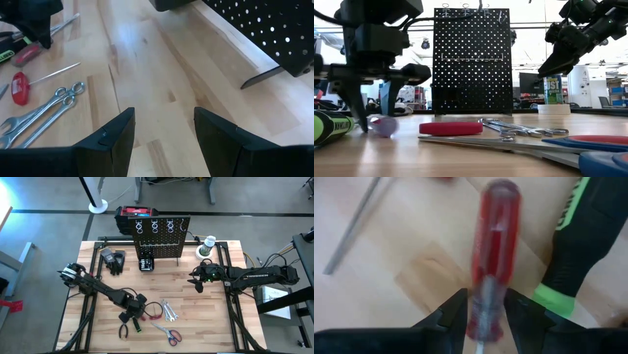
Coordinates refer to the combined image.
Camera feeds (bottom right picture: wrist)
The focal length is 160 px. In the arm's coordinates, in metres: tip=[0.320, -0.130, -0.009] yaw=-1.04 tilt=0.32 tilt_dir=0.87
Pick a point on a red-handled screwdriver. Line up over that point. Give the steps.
Red-handled screwdriver: pixel (493, 250)
Going straight down, the gripper lands at: (487, 294)
Offset right in the picture: about 0.004 m
Offset up in the picture: about 0.029 m
Picture right, in the arm's axes = (cos(yaw), sin(yaw)) = (cos(-1.04), sin(-1.04)) = (0.506, -0.862)
Picture up, in the arm's axes = (-sin(yaw), cos(yaw)) = (0.862, 0.506)
Move = offset right * picture right + offset up * picture up = 0.004 * (0.506, -0.862) + 0.029 * (0.862, 0.506) = (0.027, 0.011) m
Goal = tip + move = (0.320, -0.130) + (0.027, 0.011) = (0.347, -0.119) m
Distance to move = sqrt(0.027^2 + 0.011^2) = 0.029 m
Lined up to begin with (within 0.02 m)? 0.029 >= 0.02, so no
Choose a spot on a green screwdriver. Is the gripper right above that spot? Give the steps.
Green screwdriver: pixel (579, 241)
Going straight down, the gripper lands at: (487, 294)
Offset right in the picture: about 0.048 m
Offset up in the picture: about 0.033 m
Picture right, in the arm's axes = (cos(yaw), sin(yaw)) = (cos(-1.04), sin(-1.04)) = (0.506, -0.862)
Picture up, in the arm's axes = (-sin(yaw), cos(yaw)) = (0.862, 0.506)
Move = offset right * picture right + offset up * picture up = 0.048 * (0.506, -0.862) + 0.033 * (0.862, 0.506) = (0.053, -0.025) m
Goal = tip + move = (0.320, -0.130) + (0.053, -0.025) = (0.373, -0.155) m
Distance to move = sqrt(0.053^2 + (-0.025)^2) = 0.059 m
Lined up (within 0.02 m)? 0.059 >= 0.02, so no
